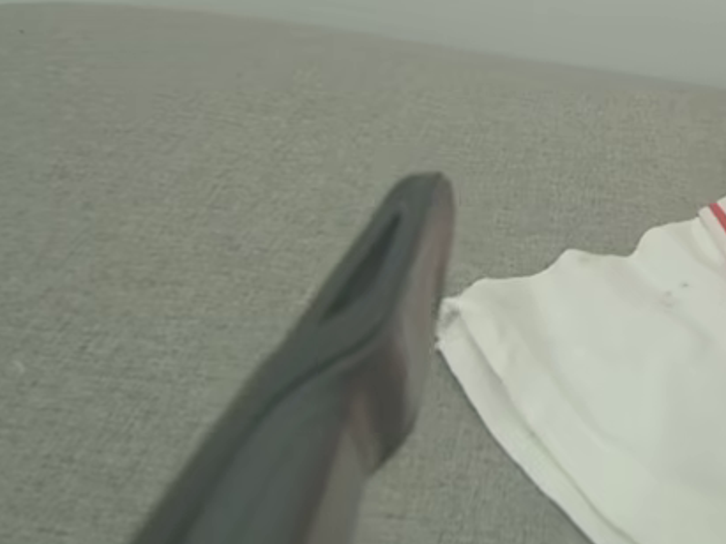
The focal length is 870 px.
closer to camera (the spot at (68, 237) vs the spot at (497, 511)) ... the spot at (497, 511)
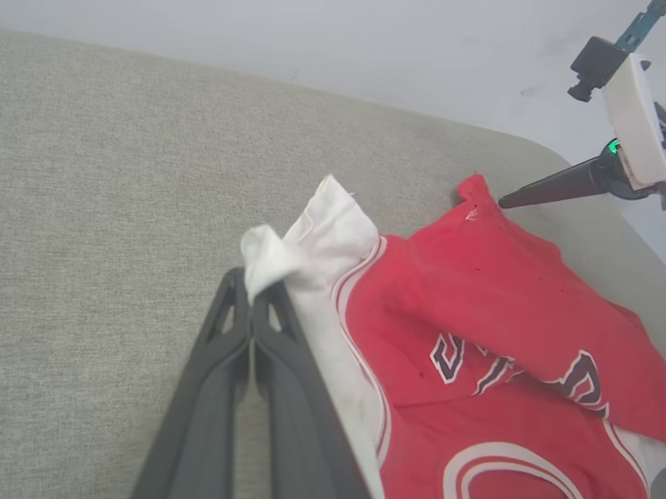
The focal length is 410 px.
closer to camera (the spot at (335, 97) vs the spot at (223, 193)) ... the spot at (223, 193)
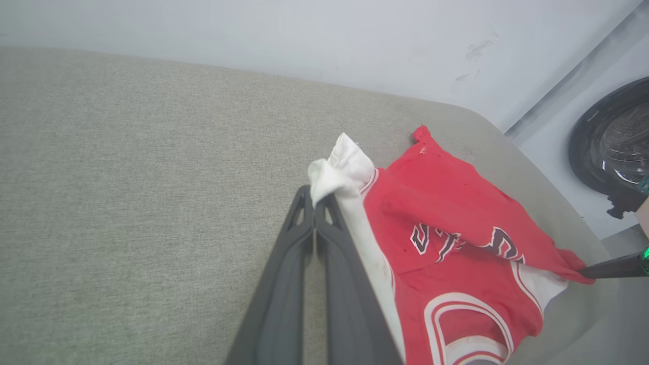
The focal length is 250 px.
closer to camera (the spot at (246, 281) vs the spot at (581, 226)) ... the spot at (246, 281)
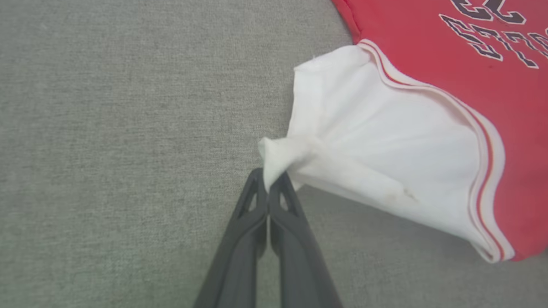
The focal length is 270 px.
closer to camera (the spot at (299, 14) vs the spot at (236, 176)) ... the spot at (236, 176)
